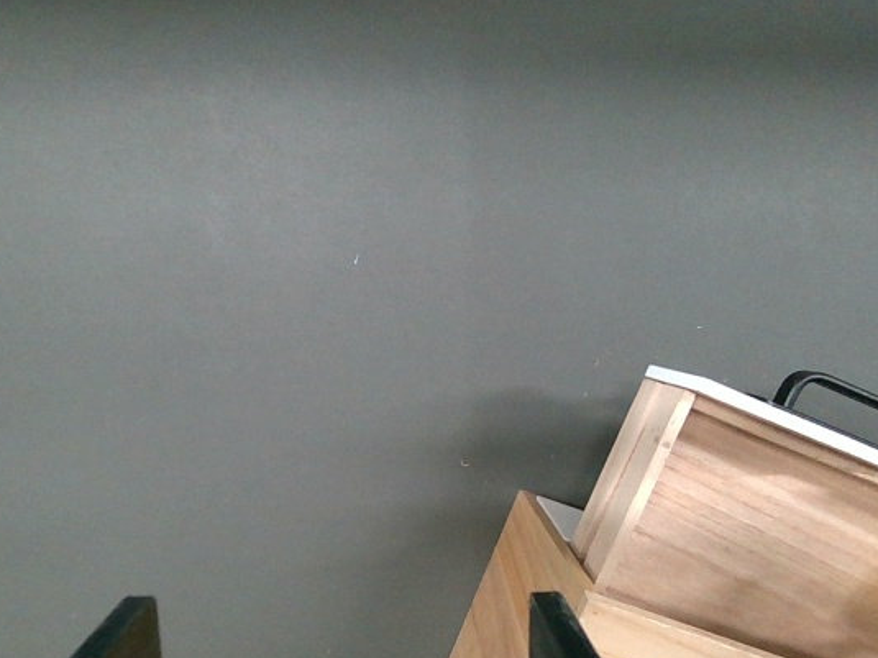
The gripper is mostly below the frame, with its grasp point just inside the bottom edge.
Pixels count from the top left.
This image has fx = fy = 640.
Compute the distance between the fingertips and the black bar handle. Around 380mm
